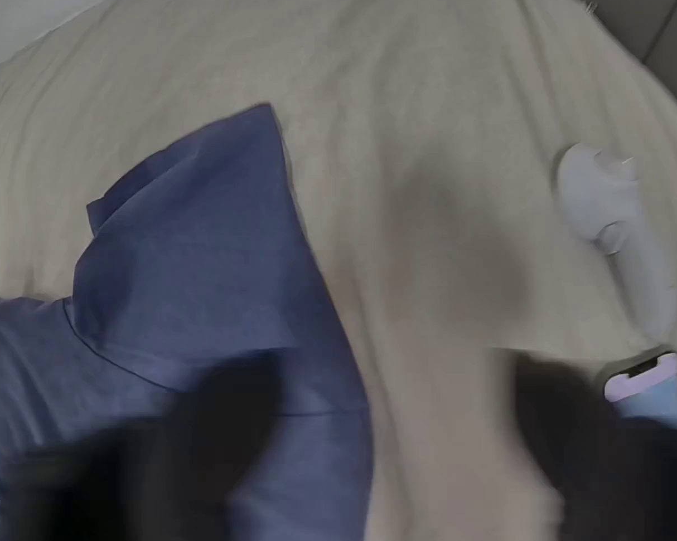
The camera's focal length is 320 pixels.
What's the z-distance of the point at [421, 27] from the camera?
Somewhere near 23.4 cm.
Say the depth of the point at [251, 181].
It's 23.7 cm away.
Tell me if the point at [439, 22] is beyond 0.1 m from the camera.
yes
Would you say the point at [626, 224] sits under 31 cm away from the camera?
yes
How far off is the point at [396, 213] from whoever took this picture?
It's about 17.9 cm away.
